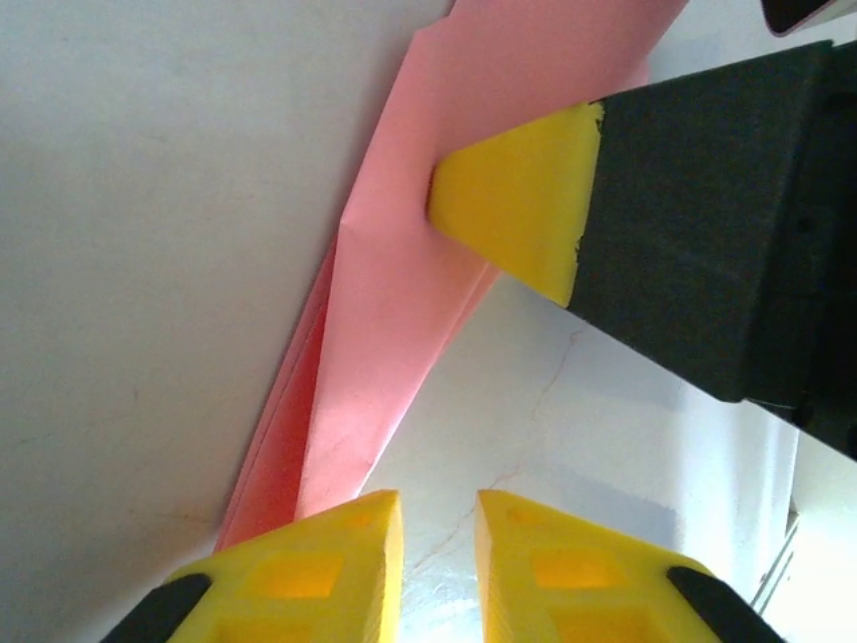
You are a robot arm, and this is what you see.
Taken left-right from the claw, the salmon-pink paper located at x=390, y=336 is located 10 mm to the left.
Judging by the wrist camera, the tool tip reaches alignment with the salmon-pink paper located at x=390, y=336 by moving up.
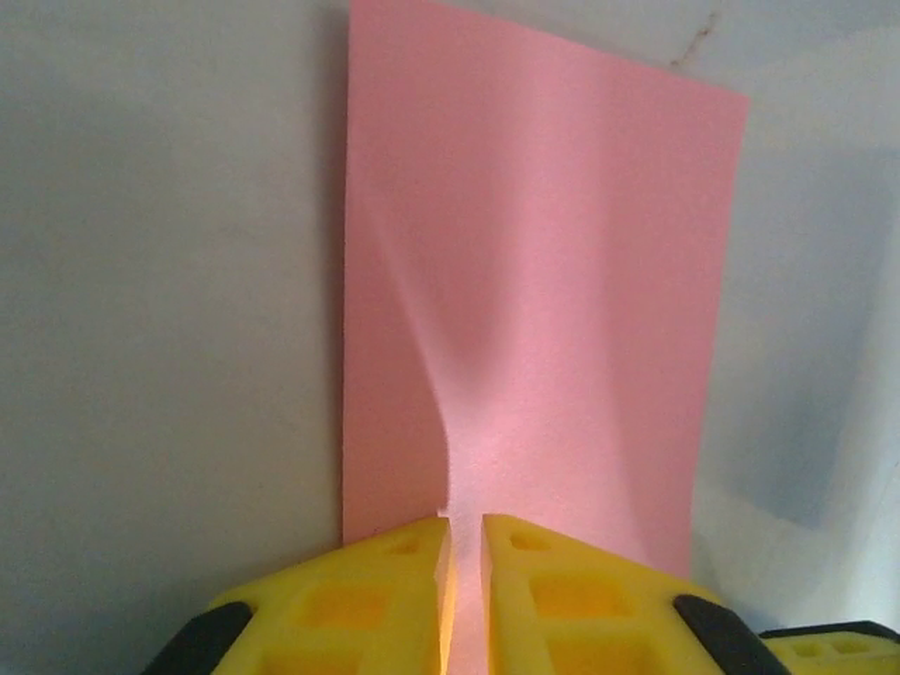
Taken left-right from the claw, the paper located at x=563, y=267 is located 18 mm to the right.
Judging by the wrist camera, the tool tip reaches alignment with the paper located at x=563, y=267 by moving up.
